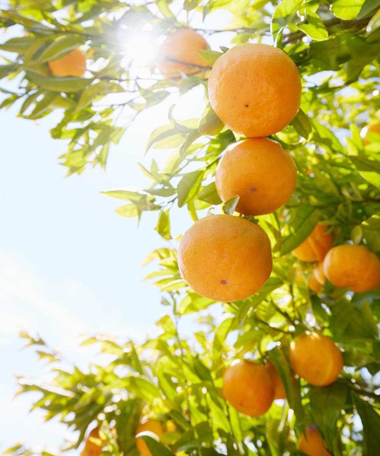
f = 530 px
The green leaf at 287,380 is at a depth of 0.55 meters.
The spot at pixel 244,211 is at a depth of 0.44 meters.
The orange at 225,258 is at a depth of 0.41 meters.
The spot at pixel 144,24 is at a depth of 0.64 meters.
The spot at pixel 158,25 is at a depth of 0.62 meters.
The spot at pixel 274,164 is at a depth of 0.44 meters.
